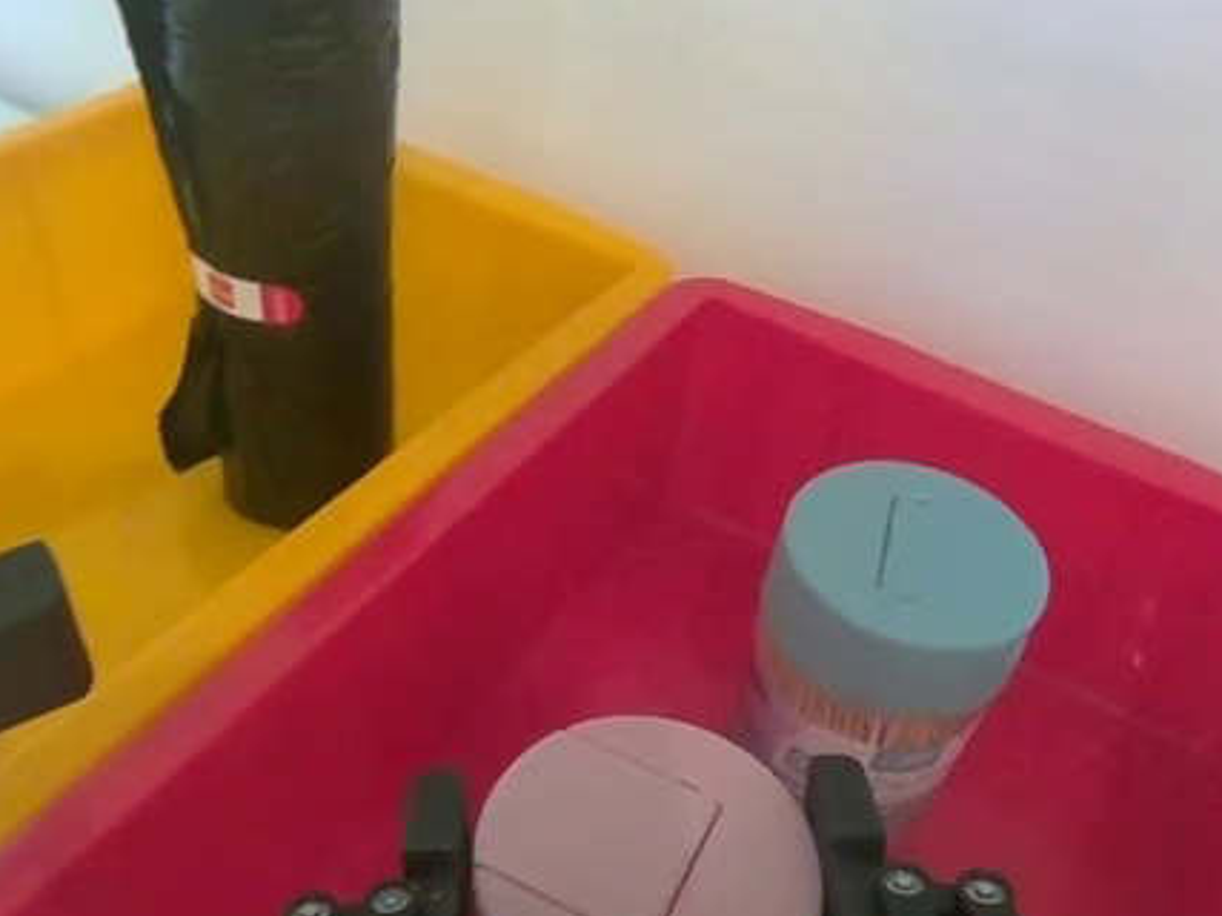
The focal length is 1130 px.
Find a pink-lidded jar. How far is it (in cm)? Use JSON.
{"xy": [636, 877], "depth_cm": 15.6}
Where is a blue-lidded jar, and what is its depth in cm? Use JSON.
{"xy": [900, 596], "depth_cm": 19.4}
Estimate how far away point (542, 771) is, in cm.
16.6
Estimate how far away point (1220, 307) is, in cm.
25.9
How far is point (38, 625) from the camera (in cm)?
10.2
